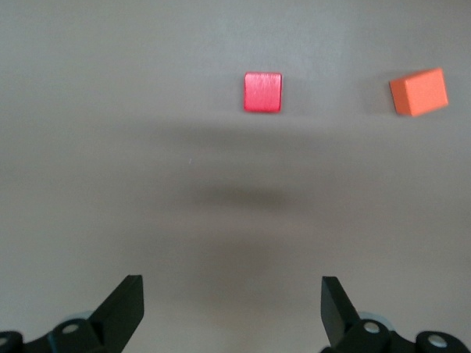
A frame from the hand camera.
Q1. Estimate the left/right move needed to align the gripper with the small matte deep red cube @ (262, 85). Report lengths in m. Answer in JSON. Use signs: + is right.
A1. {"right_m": 0.024}

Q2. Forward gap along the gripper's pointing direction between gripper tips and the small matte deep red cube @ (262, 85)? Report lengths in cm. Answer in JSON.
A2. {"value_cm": 25.2}

